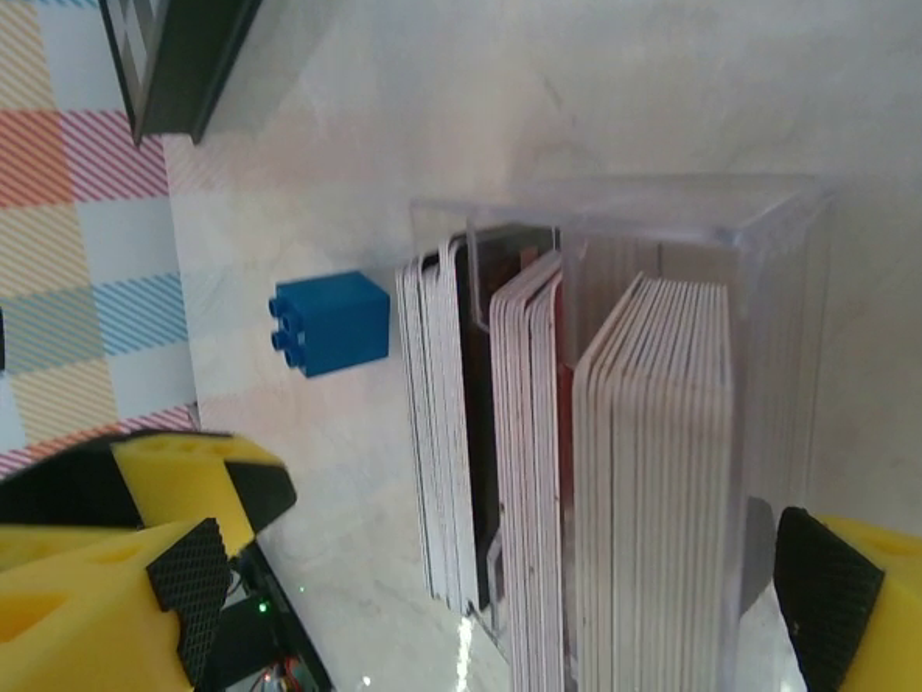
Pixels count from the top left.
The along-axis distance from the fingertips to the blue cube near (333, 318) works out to 16 centimeters.
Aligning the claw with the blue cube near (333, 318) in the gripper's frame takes 7 centimeters left and 4 centimeters down.
